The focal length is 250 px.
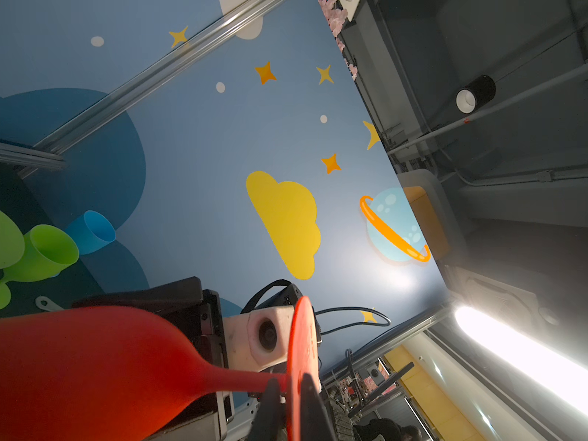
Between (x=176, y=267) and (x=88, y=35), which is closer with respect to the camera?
(x=88, y=35)

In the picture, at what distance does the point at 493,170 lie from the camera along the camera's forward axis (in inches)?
107.77

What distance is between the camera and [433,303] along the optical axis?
2.776 feet

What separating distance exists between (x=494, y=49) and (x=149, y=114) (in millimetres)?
2911

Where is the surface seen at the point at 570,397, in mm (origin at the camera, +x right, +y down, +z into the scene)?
(539, 319, 462)

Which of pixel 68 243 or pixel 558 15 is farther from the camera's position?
pixel 558 15

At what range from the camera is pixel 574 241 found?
7.065 feet

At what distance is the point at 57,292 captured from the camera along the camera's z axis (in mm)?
573

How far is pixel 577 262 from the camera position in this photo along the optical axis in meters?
2.096

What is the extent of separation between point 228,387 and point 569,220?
2.778 m

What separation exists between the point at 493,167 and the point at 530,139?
412mm

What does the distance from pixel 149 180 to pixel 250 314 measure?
2.292 feet

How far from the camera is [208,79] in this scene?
2.384 ft

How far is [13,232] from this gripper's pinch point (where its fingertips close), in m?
0.336

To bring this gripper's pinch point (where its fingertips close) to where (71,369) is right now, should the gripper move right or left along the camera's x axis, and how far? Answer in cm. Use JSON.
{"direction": "left", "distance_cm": 8.0}

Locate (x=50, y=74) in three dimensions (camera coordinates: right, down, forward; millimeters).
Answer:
(-505, -282, 537)

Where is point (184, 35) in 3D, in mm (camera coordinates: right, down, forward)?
(-276, -430, 664)

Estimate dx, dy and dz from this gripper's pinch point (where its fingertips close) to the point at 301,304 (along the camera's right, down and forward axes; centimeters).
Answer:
(0.6, -2.4, 1.9)

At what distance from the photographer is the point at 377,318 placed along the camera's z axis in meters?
0.835

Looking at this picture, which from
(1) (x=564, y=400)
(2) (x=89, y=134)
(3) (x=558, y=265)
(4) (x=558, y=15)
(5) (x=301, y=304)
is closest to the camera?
(5) (x=301, y=304)

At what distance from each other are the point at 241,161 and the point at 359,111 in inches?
14.90

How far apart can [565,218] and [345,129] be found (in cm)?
224.2

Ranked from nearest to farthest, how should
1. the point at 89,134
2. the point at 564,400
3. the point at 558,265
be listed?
the point at 564,400 < the point at 89,134 < the point at 558,265

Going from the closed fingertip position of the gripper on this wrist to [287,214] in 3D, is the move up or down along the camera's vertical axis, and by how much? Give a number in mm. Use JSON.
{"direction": "up", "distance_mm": 70}

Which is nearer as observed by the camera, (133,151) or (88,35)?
(88,35)

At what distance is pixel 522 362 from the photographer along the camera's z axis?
555mm

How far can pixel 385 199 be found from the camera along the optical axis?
80.4 centimetres
